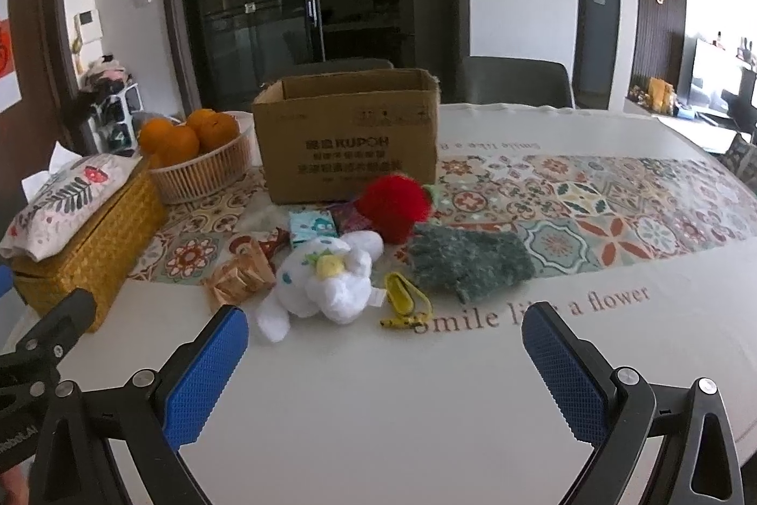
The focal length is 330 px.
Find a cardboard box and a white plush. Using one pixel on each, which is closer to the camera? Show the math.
Cardboard box: at (329, 134), depth ≈ 39.7 cm
White plush: at (338, 287), depth ≈ 26.0 cm
Depths: 26.0 < 39.7
Closer to the camera: white plush
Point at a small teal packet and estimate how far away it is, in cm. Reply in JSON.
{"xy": [305, 224], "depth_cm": 36.7}
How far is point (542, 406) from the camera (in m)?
0.211
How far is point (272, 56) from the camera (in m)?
1.567
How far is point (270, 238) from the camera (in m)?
0.372
